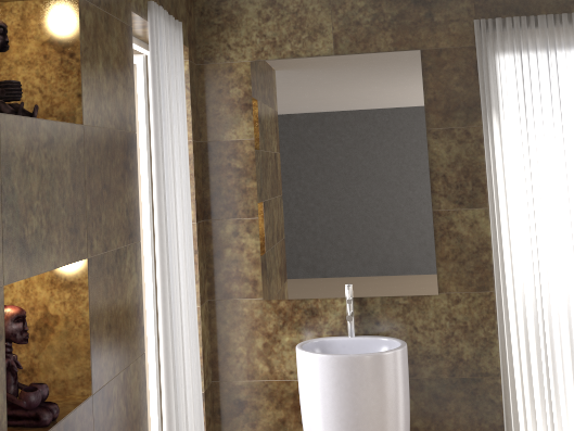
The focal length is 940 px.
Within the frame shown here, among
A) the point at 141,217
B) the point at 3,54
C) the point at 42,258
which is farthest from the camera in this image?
the point at 141,217

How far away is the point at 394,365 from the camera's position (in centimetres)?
390

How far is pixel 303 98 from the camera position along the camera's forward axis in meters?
4.24

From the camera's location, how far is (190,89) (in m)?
4.09

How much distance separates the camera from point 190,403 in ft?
11.8

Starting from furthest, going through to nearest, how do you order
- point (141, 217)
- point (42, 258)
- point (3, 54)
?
point (141, 217) → point (3, 54) → point (42, 258)

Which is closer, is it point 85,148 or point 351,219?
point 85,148

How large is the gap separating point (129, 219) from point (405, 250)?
5.31 feet

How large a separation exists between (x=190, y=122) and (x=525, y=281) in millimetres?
1597

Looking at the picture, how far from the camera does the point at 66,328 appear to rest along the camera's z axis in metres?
2.55

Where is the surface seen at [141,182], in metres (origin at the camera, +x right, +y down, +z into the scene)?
(-0.63, -0.14, 4.08)

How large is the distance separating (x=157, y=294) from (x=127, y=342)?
120 centimetres

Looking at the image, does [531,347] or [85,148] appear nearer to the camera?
[85,148]

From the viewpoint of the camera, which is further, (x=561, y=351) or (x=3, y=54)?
(x=561, y=351)

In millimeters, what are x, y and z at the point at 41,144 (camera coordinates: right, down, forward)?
(-580, -165, 2189)

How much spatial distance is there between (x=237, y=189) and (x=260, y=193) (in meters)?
0.11

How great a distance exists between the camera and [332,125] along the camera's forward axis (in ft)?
13.9

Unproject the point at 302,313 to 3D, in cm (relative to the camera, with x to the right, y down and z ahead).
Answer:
(6, 42, 430)

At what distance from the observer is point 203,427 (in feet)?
12.4

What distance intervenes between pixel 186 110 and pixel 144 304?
91cm

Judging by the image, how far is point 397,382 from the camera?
3.92 metres

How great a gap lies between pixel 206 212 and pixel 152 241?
1.05ft

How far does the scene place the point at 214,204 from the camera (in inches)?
170
